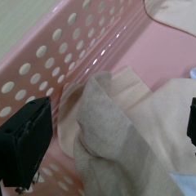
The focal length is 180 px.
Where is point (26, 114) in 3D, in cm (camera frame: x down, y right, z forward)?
(0.7, -3.1, 7.8)

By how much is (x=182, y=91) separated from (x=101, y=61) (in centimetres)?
8.2

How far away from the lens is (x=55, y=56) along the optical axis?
5.13 inches

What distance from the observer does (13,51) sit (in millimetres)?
100

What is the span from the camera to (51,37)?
0.114 metres

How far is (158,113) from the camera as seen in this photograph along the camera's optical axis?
0.501 ft

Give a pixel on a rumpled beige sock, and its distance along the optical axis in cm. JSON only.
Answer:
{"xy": [107, 135], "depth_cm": 11.5}

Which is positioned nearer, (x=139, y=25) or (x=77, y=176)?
(x=77, y=176)

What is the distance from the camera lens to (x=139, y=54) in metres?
0.183

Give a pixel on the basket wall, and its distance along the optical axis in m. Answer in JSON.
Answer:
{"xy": [33, 69], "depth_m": 0.119}

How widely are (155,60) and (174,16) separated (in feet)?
0.179

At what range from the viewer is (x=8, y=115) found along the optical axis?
12.3cm

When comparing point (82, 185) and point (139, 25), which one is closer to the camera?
point (82, 185)

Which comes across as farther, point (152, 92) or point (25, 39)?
point (152, 92)

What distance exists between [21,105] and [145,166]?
98mm

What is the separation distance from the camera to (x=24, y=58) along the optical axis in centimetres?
10.6

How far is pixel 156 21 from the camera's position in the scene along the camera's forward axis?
19.1 centimetres

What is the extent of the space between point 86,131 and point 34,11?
6.28 inches

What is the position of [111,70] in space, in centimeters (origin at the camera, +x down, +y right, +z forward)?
(-2.8, 1.4, 17.9)
